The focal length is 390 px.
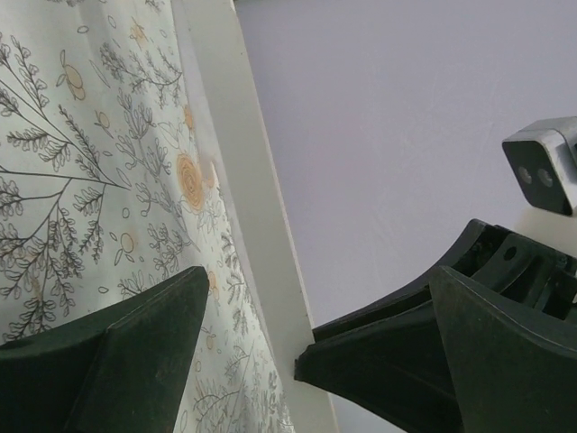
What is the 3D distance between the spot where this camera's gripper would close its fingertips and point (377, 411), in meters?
0.082

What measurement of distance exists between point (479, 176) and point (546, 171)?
41.1cm

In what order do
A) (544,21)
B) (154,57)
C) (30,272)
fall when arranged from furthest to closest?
(544,21), (154,57), (30,272)

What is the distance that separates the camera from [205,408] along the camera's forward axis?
8.10 inches

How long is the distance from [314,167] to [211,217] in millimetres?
300

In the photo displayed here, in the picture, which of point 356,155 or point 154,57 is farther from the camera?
point 356,155

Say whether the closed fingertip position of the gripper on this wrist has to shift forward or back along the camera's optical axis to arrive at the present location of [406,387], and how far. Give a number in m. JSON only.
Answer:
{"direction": "forward", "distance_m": 0.028}

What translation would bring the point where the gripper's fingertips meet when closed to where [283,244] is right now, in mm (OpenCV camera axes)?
(-14, -8, 25)

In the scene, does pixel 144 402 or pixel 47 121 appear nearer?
pixel 144 402

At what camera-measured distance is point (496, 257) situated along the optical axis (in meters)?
0.167

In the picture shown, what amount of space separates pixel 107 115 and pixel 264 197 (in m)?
0.081

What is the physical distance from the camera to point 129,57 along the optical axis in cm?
21.6

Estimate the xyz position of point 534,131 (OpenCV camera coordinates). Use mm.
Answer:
(119, -41, 176)

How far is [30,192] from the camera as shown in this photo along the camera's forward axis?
12.7 cm

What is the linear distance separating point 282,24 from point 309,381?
48.5cm

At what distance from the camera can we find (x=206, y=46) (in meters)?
0.150

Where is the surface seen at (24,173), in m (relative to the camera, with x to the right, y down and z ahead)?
(-0.080, -0.013, 0.126)

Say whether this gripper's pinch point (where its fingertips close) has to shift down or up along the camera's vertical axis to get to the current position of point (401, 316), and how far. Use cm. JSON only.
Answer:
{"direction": "down", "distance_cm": 2.7}

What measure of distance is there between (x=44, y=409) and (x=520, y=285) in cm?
16.4

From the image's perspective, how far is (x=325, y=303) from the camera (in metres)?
0.602

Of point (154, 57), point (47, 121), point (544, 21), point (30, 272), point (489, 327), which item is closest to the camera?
point (489, 327)

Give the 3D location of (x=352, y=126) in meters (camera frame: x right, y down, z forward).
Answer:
(0.092, -0.128, 0.547)

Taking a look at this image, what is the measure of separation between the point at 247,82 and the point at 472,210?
49.6cm

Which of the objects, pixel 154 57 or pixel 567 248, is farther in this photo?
pixel 154 57

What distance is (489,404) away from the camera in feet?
0.301

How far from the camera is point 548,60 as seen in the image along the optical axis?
50.4 cm

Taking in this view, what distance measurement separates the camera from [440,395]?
17.4cm
